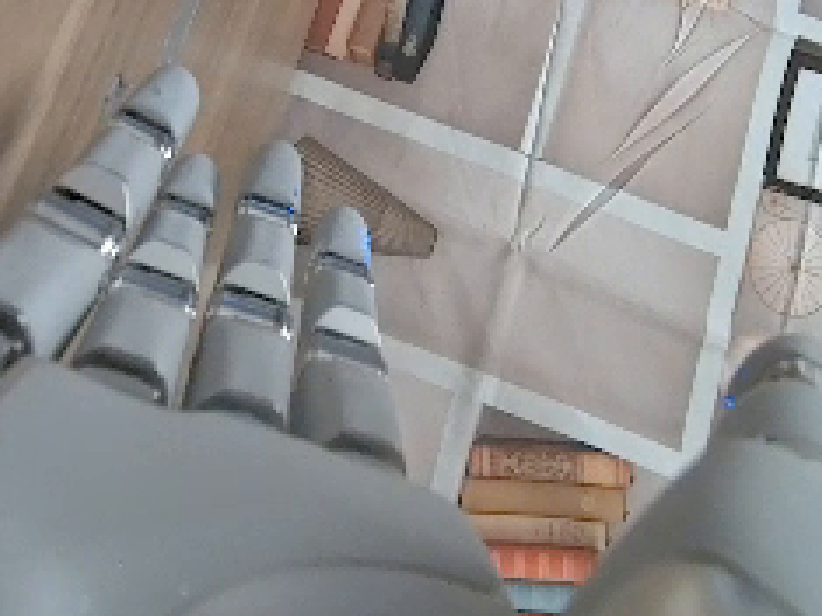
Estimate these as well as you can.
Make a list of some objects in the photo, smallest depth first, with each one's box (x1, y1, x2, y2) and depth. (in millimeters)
- white strip: [385, 340, 689, 480], 535 mm
- white strip: [532, 161, 728, 256], 568 mm
- white strip: [290, 70, 528, 178], 580 mm

